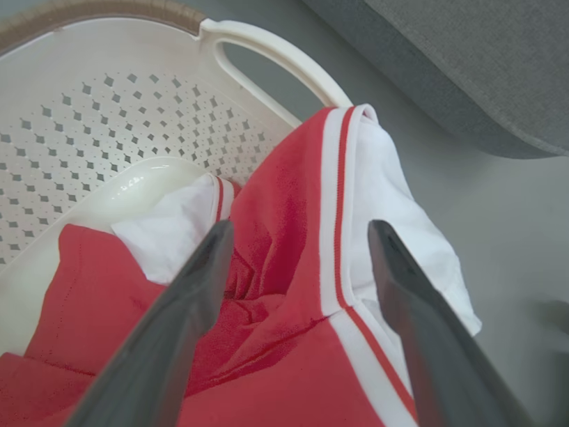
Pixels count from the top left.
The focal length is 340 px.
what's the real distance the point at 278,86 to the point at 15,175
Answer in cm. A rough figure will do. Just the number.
26

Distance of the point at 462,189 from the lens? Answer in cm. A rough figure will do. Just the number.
41

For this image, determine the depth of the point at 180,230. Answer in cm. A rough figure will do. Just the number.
27

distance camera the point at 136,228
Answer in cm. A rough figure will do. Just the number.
27

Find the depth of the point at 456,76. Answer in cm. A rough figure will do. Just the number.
25

